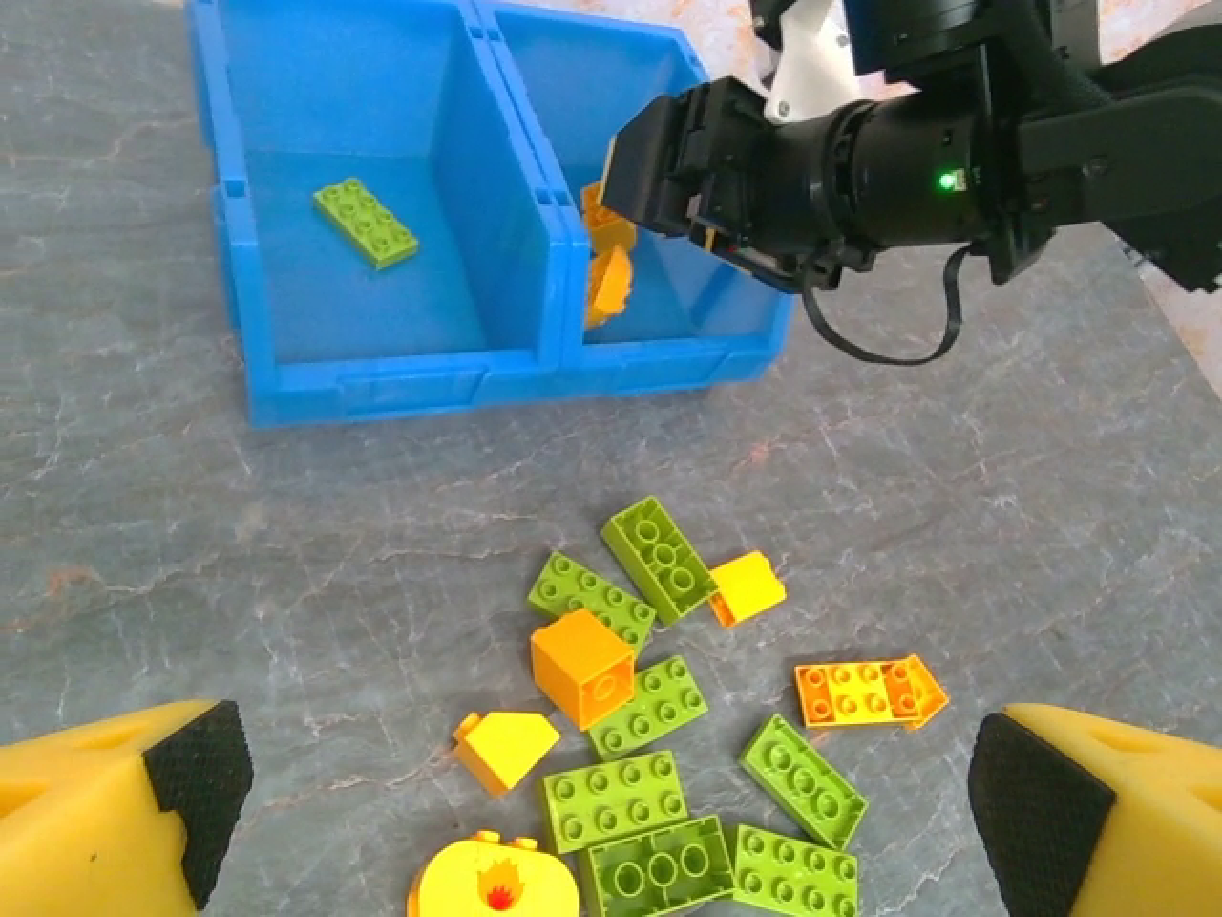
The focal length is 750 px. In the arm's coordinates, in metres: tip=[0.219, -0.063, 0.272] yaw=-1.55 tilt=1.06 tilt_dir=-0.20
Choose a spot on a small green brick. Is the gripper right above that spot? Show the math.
Small green brick: pixel (669, 702)
Where the gripper would land: (380, 874)
Error right in the picture ≈ 0.127 m
Error up in the picture ≈ 0.078 m
Picture right, in the arm's axes = (cos(yaw), sin(yaw)) = (cos(-1.55), sin(-1.55)) = (0.021, -1.000)
Picture up, in the arm's axes = (-sin(yaw), cos(yaw)) = (1.000, 0.021)
Move = error right × picture right + error up × picture up = 0.127 × (0.021, -1.000) + 0.078 × (1.000, 0.021) = (0.081, -0.125) m
Target = tip + move = (0.219, -0.063) + (0.081, -0.125) = (0.300, -0.188) m
Distance to move = √(0.081² + (-0.125)²) = 0.149 m
Lined up (within 0.02 m)? 0.149 ≥ 0.02, so no
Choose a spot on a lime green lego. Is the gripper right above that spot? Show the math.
Lime green lego: pixel (354, 211)
Where the gripper would land: (380, 874)
Error right in the picture ≈ -0.074 m
Error up in the picture ≈ 0.356 m
Picture right, in the arm's axes = (cos(yaw), sin(yaw)) = (cos(-1.55), sin(-1.55)) = (0.021, -1.000)
Picture up, in the arm's axes = (-sin(yaw), cos(yaw)) = (1.000, 0.021)
Move = error right × picture right + error up × picture up = -0.074 × (0.021, -1.000) + 0.356 × (1.000, 0.021) = (0.354, 0.081) m
Target = tip + move = (0.219, -0.063) + (0.354, 0.081) = (0.573, 0.018) m
Distance to move = √(0.354² + 0.081²) = 0.363 m
Lined up (within 0.02 m)? 0.363 ≥ 0.02, so no
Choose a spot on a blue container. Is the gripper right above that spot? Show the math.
Blue container: pixel (472, 113)
Where the gripper would land: (380, 874)
Error right in the picture ≈ -0.017 m (as if seen from straight overhead; perspective puts the point's pixel right of the landing spot)
Error up in the picture ≈ 0.388 m
Picture right, in the arm's axes = (cos(yaw), sin(yaw)) = (cos(-1.55), sin(-1.55)) = (0.021, -1.000)
Picture up, in the arm's axes = (-sin(yaw), cos(yaw)) = (1.000, 0.021)
Move = error right × picture right + error up × picture up = -0.017 × (0.021, -1.000) + 0.388 × (1.000, 0.021) = (0.388, 0.025) m
Target = tip + move = (0.219, -0.063) + (0.388, 0.025) = (0.607, -0.038) m
Distance to move = √(0.388² + 0.025²) = 0.389 m
Lined up (within 0.02 m)? 0.389 ≥ 0.02, so no
